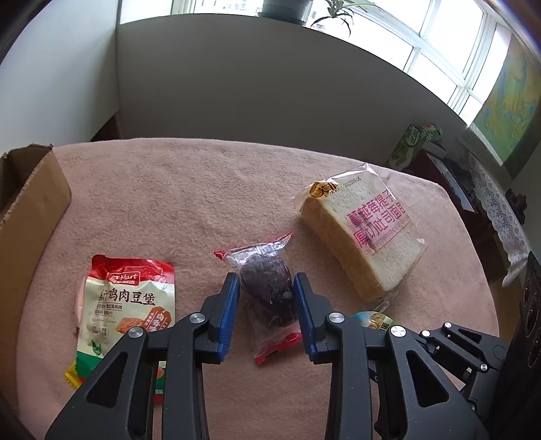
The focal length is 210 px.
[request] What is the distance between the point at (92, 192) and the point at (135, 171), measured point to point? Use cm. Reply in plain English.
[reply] About 5.4 cm.
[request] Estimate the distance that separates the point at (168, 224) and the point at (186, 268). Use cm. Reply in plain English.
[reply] Best guess: 4.3 cm.
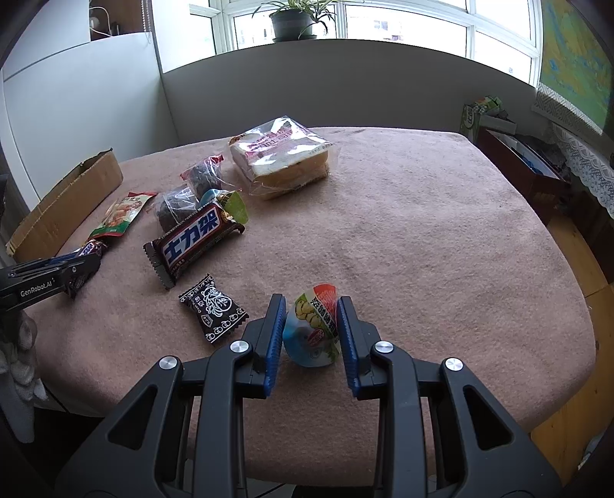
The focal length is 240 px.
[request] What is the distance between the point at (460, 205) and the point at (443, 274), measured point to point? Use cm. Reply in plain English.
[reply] About 9.8 cm.
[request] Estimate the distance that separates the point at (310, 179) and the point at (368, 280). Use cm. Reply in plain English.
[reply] Best guess: 12.4 cm.
